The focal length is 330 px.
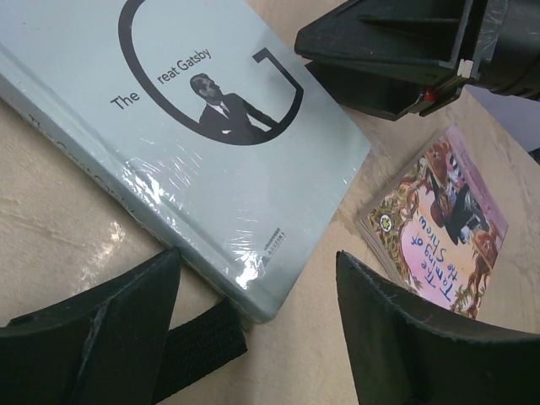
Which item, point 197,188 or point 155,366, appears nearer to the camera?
point 155,366

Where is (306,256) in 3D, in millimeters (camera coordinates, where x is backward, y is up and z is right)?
(-176, -28, 17)

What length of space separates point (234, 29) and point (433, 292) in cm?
22.9

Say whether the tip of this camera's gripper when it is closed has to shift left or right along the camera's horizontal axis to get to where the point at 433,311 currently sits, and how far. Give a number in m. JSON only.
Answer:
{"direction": "right", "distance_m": 0.049}

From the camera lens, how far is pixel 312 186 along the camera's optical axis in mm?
193

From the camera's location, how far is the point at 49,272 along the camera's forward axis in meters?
0.126

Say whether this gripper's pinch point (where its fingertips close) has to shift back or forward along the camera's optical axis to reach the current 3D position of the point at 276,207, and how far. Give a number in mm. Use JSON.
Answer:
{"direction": "forward", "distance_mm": 24}

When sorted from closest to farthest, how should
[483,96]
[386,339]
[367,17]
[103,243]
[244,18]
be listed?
[386,339] → [103,243] → [367,17] → [244,18] → [483,96]

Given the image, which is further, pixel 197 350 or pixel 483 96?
pixel 483 96

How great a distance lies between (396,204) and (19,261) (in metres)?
0.224

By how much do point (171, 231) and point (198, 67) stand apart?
9.1 centimetres

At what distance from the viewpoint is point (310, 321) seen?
18.3 cm

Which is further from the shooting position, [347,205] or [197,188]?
[347,205]

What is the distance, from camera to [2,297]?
116 millimetres

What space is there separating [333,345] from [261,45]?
0.611 ft

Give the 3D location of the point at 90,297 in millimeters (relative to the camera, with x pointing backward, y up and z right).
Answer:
(-90, -26, -51)

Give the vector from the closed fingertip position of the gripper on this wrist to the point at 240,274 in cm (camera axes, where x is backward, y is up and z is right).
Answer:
(-0.2, -0.7, -0.8)

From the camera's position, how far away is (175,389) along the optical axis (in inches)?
5.28

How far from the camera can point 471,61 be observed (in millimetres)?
167

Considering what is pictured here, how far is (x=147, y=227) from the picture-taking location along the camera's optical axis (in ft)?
0.477

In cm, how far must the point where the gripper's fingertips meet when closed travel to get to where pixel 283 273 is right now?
2.3

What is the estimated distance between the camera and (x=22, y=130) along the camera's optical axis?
0.137 metres

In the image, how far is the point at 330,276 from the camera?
202 mm

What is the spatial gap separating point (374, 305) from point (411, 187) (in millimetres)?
193

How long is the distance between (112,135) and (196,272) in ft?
0.234

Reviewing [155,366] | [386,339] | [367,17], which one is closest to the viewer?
[386,339]

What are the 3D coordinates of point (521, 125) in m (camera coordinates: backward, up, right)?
(-0.489, 0.120, 0.371)
